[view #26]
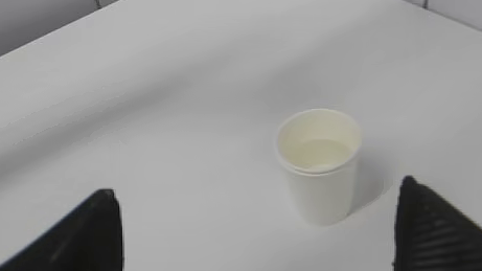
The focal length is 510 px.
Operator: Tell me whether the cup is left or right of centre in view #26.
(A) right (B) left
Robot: (A) right
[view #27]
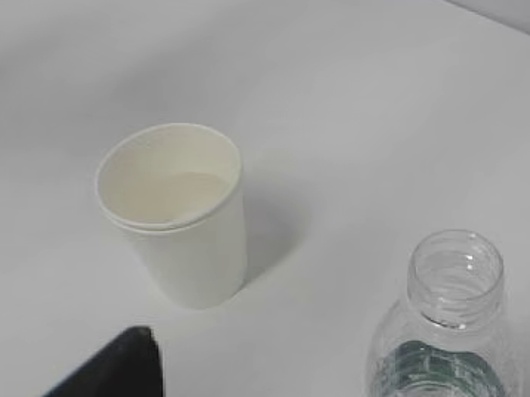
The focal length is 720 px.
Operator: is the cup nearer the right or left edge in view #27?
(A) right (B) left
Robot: (B) left
